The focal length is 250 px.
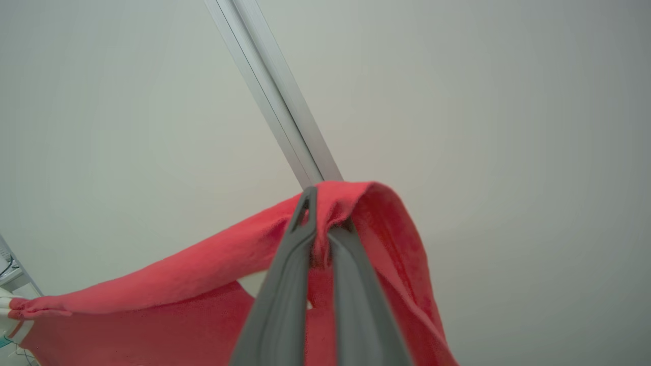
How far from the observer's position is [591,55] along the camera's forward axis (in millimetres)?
272

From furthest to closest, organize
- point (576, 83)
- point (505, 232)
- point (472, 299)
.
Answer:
point (472, 299) > point (505, 232) > point (576, 83)

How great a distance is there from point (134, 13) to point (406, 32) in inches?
15.37

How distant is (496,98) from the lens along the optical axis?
0.310m

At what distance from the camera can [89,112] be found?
1.309ft

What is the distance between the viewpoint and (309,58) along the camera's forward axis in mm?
330

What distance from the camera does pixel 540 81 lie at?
0.293 metres

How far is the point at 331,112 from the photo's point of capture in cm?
35.8

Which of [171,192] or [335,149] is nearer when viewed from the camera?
[335,149]

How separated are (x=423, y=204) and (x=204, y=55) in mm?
389

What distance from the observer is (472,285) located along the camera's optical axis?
395 millimetres

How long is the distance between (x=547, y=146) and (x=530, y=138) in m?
0.025

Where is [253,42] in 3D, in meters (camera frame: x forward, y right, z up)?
(0.339, -0.097, 0.190)

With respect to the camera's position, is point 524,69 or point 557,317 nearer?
point 524,69

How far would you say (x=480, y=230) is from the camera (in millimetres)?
364

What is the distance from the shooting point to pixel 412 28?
31.1 centimetres

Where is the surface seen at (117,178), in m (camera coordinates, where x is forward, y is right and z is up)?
(0.426, -0.364, 0.002)

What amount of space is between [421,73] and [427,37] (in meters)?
0.043

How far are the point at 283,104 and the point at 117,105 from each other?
0.919ft

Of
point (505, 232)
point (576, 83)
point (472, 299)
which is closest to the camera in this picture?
point (576, 83)

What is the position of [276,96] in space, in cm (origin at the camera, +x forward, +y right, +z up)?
(35.3, -6.7, 11.9)

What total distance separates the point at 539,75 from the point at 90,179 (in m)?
0.715
